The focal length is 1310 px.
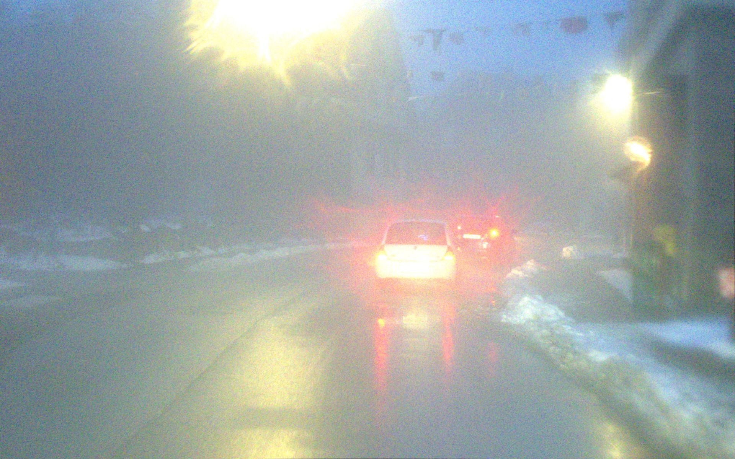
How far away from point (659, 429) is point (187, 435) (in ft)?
10.9

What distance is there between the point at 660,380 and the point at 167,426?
4.29 meters

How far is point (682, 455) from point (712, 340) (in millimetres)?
7755

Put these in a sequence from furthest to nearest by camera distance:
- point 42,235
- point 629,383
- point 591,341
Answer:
1. point 42,235
2. point 591,341
3. point 629,383

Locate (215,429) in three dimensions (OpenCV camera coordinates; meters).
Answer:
(-1.00, 1.36, 8.78)

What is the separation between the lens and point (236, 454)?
26.2ft

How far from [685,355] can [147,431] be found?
6.32 metres

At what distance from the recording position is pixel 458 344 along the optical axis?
79.6 ft

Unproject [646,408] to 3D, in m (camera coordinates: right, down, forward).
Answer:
(2.16, 1.40, 10.08)

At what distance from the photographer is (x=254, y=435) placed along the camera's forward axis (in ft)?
27.9

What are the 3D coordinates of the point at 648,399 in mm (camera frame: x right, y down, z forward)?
(2246, 1373, 10382)

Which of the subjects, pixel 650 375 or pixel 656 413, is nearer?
pixel 656 413

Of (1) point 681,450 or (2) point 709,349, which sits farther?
(2) point 709,349

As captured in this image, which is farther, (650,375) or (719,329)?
(719,329)

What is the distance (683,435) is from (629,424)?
0.84m

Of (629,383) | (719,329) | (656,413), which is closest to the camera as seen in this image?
(656,413)

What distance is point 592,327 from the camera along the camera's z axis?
16.6 metres

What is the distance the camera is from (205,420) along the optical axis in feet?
30.9

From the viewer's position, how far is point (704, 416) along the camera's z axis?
9.16m

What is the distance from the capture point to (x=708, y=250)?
21.6m

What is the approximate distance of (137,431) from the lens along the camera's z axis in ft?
28.5

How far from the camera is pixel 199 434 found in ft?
28.7

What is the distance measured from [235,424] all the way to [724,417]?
3380 mm
